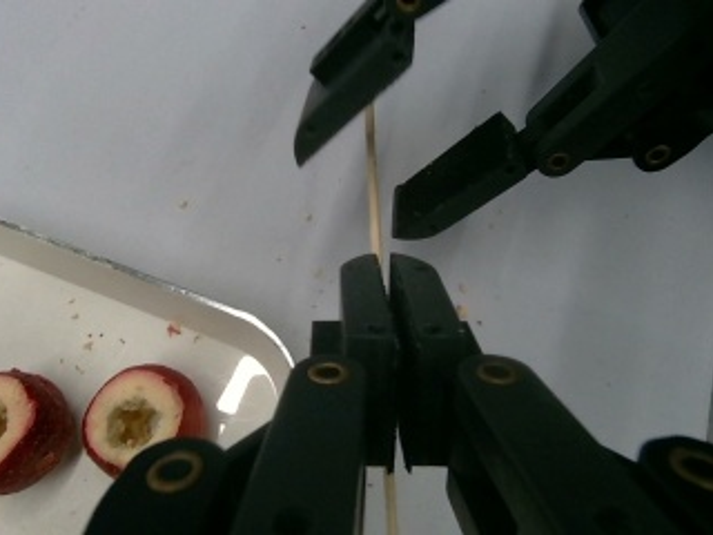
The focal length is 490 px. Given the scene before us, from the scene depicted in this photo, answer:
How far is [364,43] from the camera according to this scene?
0.360 ft

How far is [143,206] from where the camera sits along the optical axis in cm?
16.7

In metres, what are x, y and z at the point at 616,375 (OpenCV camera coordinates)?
(0.081, 0.034, 0.154)

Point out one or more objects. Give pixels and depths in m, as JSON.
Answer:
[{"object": "white tray", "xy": [246, 335], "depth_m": 0.142}, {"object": "thin wooden skewer", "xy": [373, 177], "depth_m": 0.174}, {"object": "white desk", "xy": [85, 101], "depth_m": 0.181}]

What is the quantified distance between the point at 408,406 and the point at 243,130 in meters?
0.136

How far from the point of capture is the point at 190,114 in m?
0.181

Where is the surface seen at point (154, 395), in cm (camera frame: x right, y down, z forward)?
(-5.3, 3.4, 12.4)

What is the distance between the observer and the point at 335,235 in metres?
0.167

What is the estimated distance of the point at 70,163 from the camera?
0.563 feet

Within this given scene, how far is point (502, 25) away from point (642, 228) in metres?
0.100

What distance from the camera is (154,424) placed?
0.122 meters

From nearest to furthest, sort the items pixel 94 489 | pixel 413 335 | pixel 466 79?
pixel 413 335
pixel 94 489
pixel 466 79

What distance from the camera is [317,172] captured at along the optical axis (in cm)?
17.5

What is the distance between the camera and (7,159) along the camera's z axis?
0.171 m

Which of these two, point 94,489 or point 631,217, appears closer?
point 94,489

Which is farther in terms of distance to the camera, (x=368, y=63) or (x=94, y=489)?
(x=94, y=489)

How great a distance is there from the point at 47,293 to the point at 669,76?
0.586 feet

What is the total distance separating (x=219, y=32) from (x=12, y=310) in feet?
0.432
